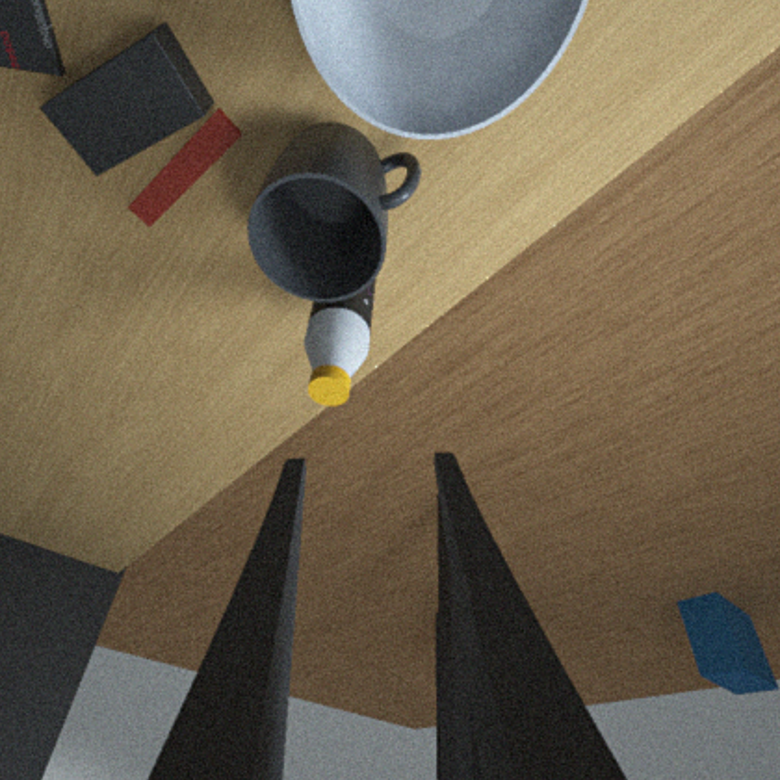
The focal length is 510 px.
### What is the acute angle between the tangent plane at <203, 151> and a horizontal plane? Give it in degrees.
0

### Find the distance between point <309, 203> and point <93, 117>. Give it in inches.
6.4

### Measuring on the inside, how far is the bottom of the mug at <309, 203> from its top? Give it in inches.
3.9

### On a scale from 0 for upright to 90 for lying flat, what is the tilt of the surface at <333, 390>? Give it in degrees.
89

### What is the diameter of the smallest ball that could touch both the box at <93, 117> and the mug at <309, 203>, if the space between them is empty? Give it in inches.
2.2

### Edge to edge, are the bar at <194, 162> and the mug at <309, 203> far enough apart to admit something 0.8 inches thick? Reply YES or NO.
YES

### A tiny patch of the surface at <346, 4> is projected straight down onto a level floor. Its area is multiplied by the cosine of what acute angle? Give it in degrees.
54

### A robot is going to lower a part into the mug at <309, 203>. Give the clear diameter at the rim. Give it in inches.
3.5

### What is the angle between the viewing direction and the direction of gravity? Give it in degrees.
45

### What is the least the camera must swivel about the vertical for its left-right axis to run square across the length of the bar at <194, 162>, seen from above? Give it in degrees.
50

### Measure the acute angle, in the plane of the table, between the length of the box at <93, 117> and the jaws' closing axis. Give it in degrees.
24

